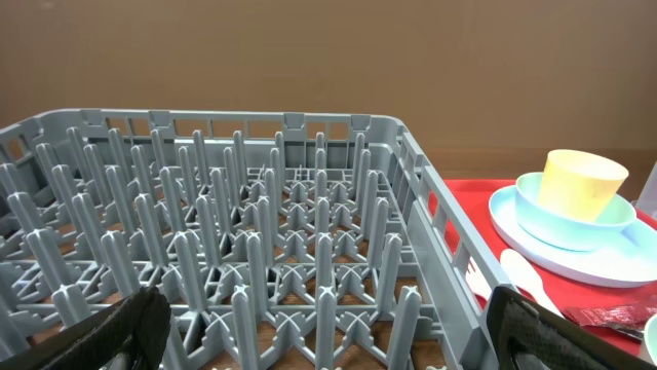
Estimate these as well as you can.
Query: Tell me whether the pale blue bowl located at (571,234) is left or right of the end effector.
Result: right
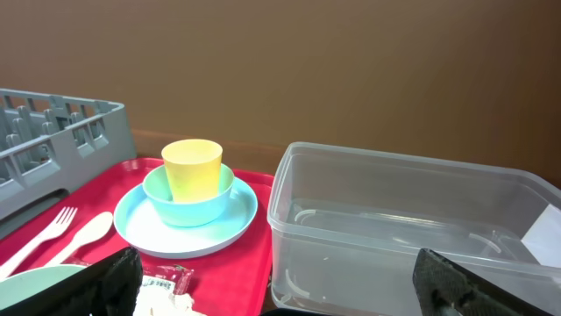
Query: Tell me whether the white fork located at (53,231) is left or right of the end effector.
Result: left
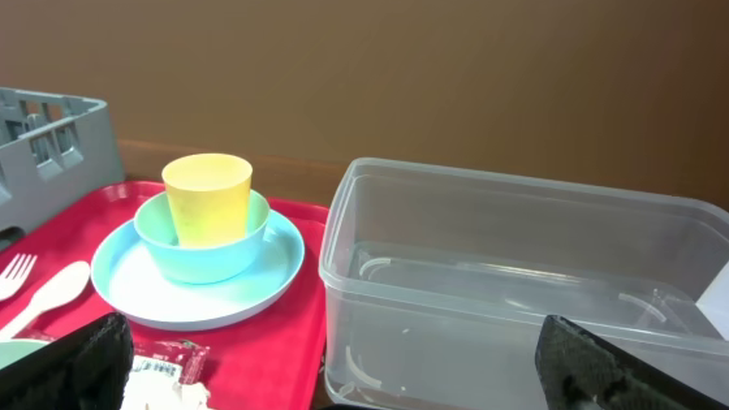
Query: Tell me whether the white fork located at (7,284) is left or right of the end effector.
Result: left
